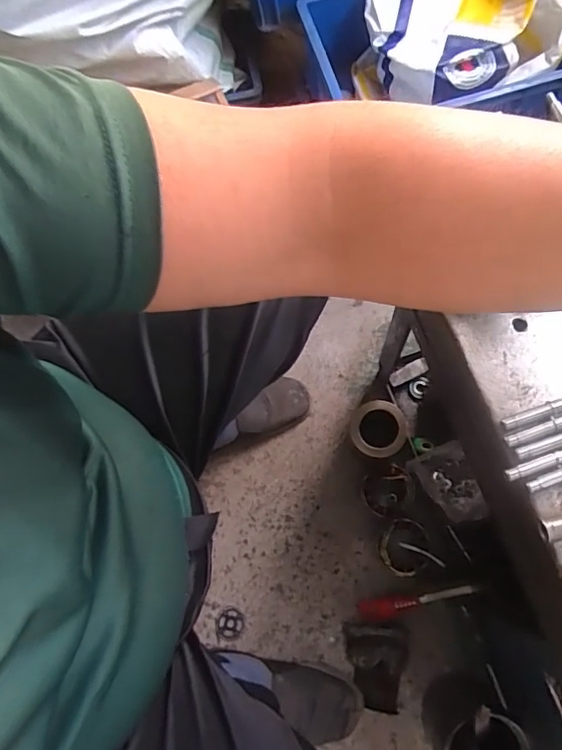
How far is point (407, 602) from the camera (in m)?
0.78
